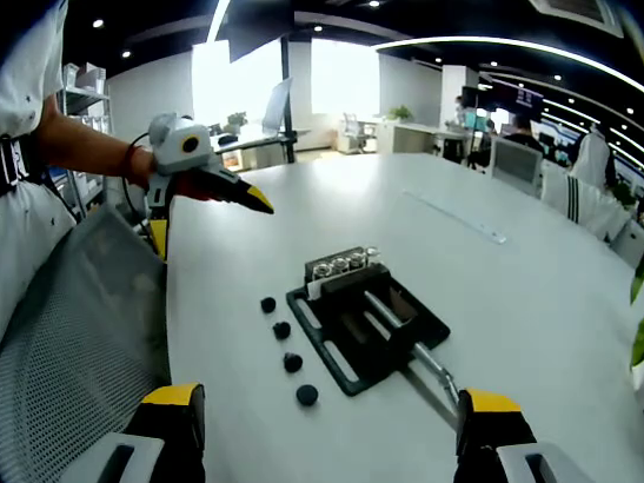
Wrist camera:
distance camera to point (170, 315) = 27.5 centimeters
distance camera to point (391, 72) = 427.0 centimeters
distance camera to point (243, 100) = 363.8 centimeters
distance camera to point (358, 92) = 428.7 centimeters
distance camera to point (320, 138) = 455.6 centimeters
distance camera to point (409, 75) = 441.2 centimeters
